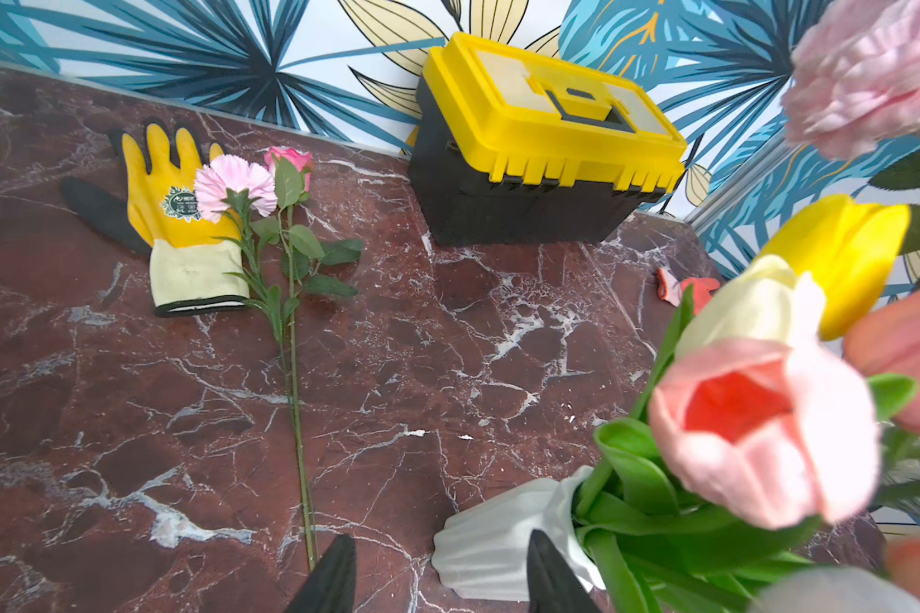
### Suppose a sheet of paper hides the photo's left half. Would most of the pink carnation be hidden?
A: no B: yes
B: yes

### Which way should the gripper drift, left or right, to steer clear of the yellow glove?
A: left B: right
B: right

